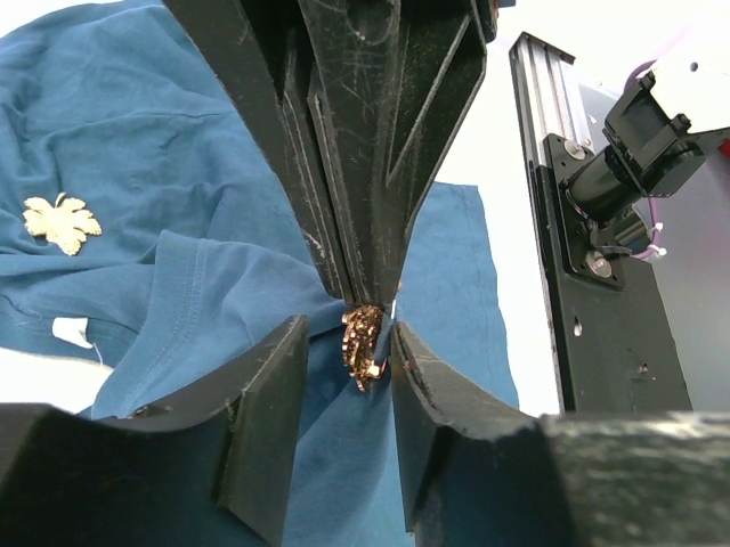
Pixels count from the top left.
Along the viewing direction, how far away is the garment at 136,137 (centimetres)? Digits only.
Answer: 31.0
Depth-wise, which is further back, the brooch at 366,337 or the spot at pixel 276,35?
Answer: brooch at 366,337
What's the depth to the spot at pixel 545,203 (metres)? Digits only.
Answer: 0.461
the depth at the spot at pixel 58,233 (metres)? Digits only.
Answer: 0.261
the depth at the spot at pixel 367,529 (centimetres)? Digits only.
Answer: 25.1
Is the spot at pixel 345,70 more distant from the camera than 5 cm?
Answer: Yes
